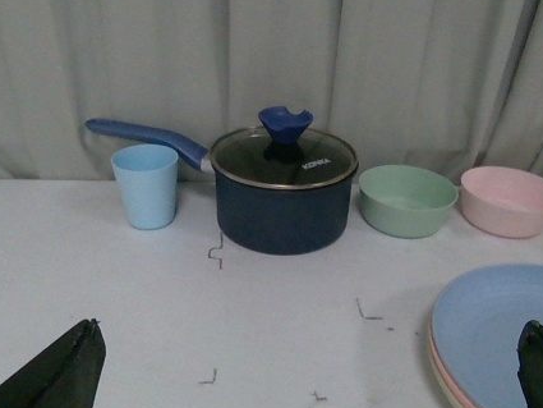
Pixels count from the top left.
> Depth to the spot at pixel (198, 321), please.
In this image, the depth of the spot at pixel (198, 321) is roughly 476 millimetres.
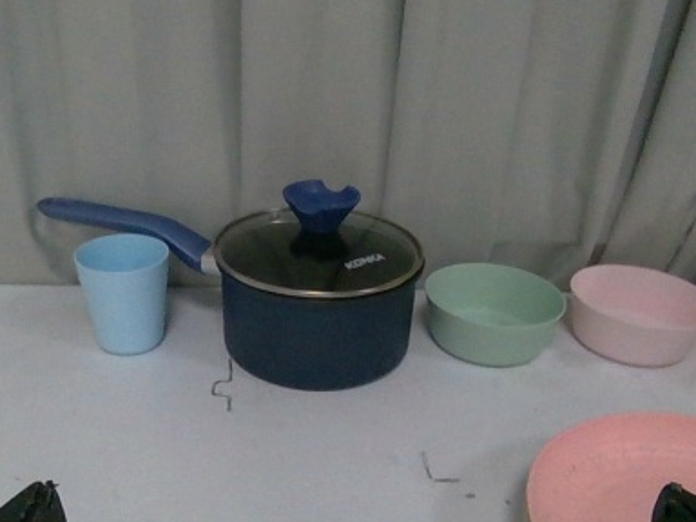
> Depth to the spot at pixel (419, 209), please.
In this image, the depth of the spot at pixel (419, 209) is roughly 674 millimetres.
